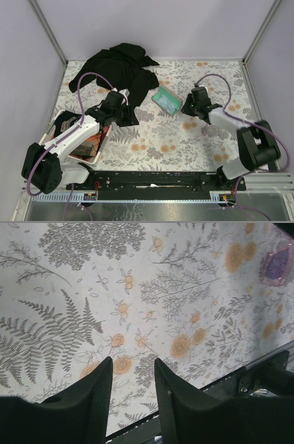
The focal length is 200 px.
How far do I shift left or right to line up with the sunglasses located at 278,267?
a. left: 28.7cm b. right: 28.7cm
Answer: b
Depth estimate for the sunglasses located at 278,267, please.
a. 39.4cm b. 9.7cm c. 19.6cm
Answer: a
